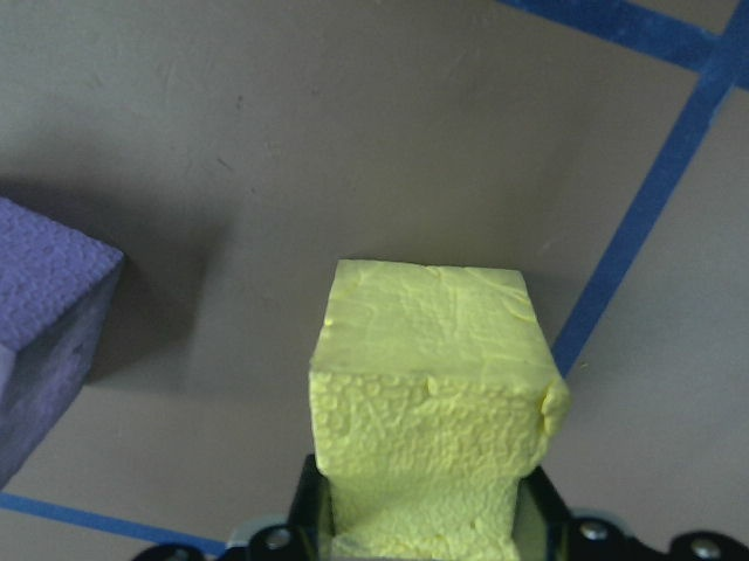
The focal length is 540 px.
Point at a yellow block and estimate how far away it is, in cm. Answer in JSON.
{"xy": [440, 397], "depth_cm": 12.4}
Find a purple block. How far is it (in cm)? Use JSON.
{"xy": [59, 274], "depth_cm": 15.3}
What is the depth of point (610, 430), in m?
0.20
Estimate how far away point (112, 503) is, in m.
0.23
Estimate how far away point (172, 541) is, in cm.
23.9
